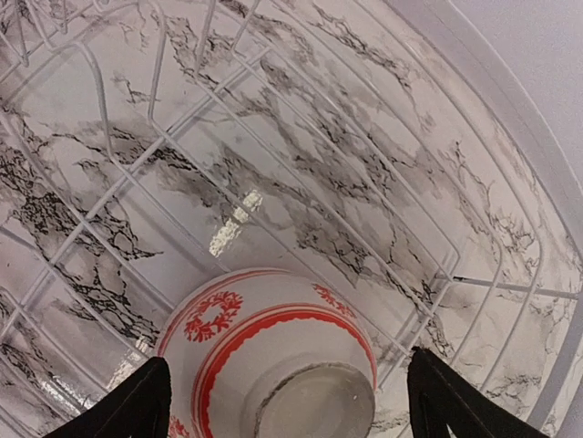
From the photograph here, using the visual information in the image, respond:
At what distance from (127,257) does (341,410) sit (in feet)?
0.429

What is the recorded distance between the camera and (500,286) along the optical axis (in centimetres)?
23.4

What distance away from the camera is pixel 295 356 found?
88mm

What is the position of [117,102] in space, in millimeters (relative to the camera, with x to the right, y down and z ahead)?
(-100, -68, 162)

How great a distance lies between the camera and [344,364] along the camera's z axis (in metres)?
0.089

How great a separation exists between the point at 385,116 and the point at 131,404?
0.732ft

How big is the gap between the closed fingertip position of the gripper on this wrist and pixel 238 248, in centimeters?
9.1

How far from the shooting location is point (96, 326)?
0.480 ft

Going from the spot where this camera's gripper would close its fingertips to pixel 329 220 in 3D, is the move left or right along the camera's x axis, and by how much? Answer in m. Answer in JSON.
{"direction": "right", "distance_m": 0.027}

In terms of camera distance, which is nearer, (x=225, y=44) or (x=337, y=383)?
(x=337, y=383)

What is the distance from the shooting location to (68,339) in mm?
140

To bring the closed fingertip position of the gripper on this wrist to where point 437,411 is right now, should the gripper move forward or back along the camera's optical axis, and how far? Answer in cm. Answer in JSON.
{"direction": "back", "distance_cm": 2.1}

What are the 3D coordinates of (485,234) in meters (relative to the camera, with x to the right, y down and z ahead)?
(0.173, 0.015, 0.232)

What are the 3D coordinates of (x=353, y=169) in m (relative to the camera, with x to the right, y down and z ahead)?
(0.046, -0.031, 0.200)

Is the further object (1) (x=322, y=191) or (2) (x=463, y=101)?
(2) (x=463, y=101)

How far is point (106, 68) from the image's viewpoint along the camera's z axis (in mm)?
161

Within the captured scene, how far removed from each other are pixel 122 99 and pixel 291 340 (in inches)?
6.45

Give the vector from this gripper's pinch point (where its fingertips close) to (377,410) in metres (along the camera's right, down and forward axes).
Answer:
(0.066, 0.086, 0.094)

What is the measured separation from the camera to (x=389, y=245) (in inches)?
7.96

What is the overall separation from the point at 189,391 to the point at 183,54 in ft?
0.612

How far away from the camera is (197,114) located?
0.175 meters

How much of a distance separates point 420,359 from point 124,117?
188mm

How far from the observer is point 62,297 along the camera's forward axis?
14.2cm

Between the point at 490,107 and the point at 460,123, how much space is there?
0.063 m

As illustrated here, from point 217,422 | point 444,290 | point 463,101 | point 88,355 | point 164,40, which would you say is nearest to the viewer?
point 217,422

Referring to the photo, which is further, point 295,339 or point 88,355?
point 88,355

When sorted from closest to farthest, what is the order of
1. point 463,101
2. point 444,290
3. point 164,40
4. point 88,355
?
point 88,355 < point 164,40 < point 444,290 < point 463,101
